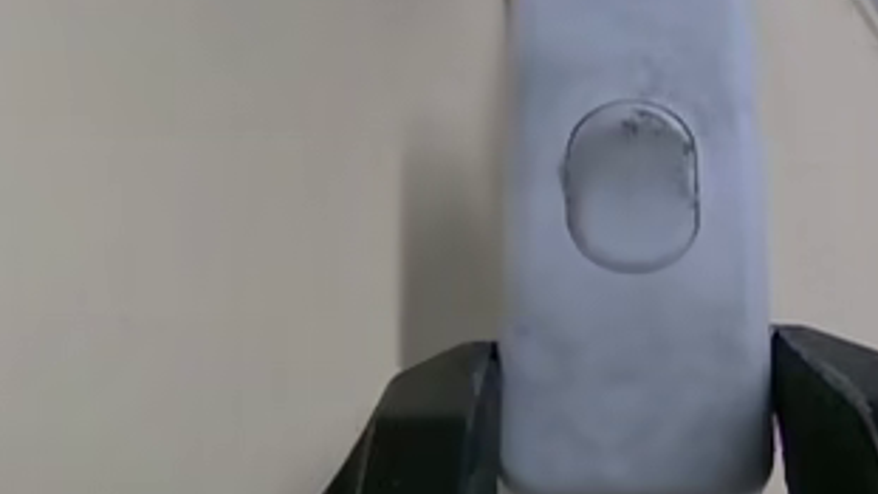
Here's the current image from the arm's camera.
camera-to-switch distance - 10 centimeters.
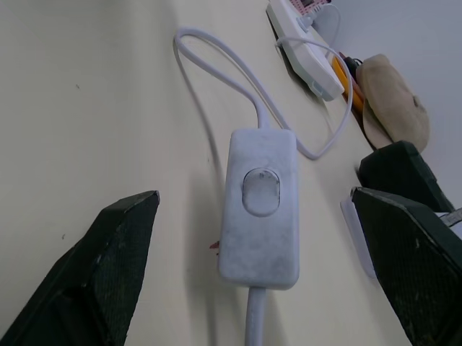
camera-to-switch distance - 10 centimeters.
